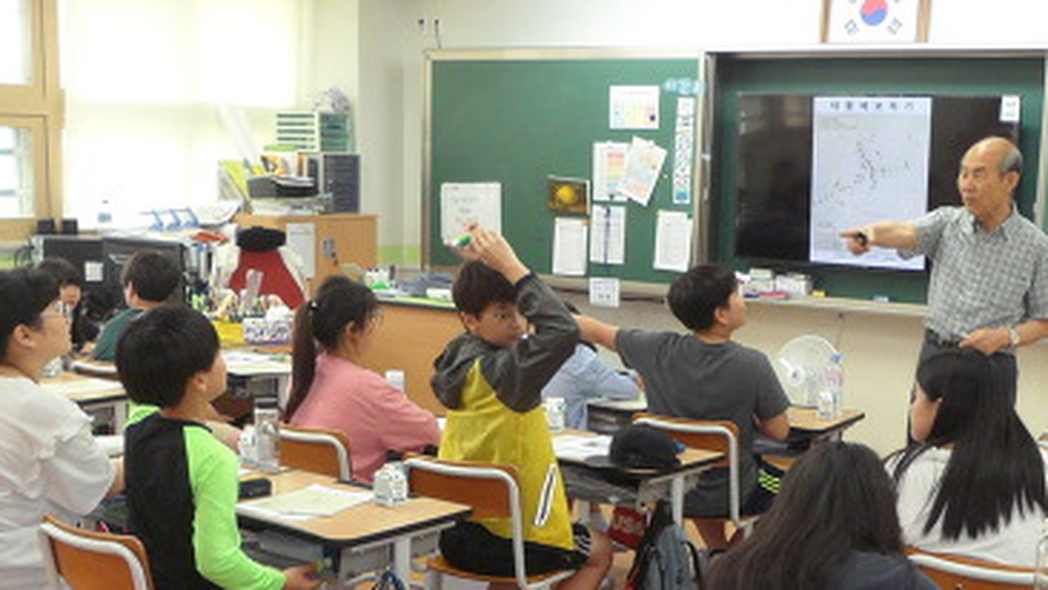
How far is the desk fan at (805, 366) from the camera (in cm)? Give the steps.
Edge pixels: (805, 335), (805, 406)
True size: about 35.7 cm
Size in pixels = 406 - 335 = 71 px
Focal length: about 1410 px
Depth = focal length * true size / size in pixels = 1410 * 35.7 / 71 = 709.0 cm
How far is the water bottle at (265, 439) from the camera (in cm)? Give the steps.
Edge pixels: (266, 403), (266, 470)
True size: about 20.6 cm
Size in pixels = 470 - 403 = 67 px
Depth = focal length * true size / size in pixels = 1410 * 20.6 / 67 = 433.5 cm
